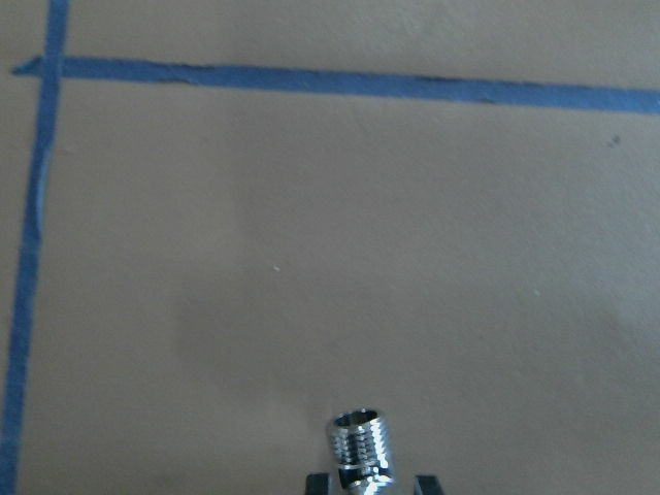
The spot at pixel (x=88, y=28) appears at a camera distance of 21.1cm.
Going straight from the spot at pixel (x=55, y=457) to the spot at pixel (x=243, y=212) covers 13.0cm.
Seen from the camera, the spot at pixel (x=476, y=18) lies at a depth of 20.2cm.
